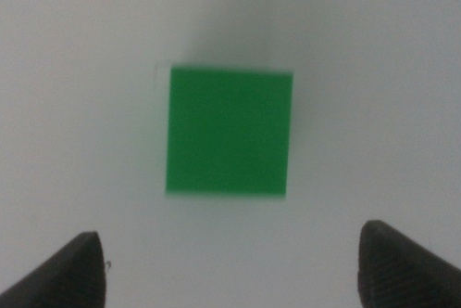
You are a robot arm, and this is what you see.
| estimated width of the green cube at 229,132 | 5 centimeters |
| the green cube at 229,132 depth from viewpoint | 16 centimeters |
